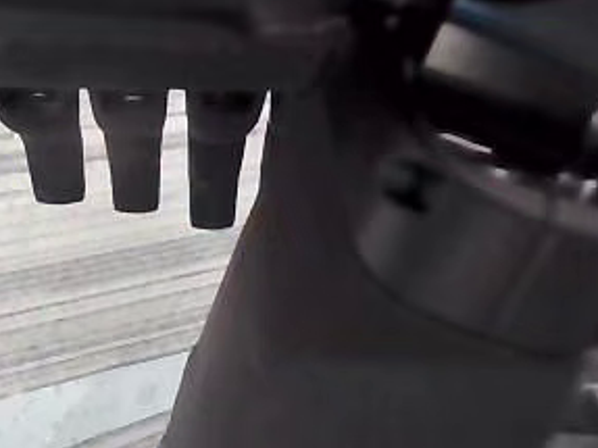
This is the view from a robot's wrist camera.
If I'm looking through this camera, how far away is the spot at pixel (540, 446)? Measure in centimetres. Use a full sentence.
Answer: The distance between the camera and the spot at pixel (540, 446) comes out to 7.8 centimeters.
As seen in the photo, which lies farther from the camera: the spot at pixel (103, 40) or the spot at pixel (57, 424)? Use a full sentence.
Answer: Given the spot at pixel (103, 40) and the spot at pixel (57, 424), the farther one from the lens is the spot at pixel (57, 424).
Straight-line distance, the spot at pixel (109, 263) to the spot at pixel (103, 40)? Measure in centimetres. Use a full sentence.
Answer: The distance separating the spot at pixel (109, 263) and the spot at pixel (103, 40) is roughly 63.7 centimeters.
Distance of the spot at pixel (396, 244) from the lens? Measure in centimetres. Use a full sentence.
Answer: As far as I can tell, the spot at pixel (396, 244) is 6.5 centimeters from the camera.
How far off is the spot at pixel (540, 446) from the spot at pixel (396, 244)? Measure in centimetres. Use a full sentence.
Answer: The vector from the spot at pixel (396, 244) to the spot at pixel (540, 446) has a length of 3.3 centimeters.
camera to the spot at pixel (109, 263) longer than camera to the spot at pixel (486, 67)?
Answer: Yes
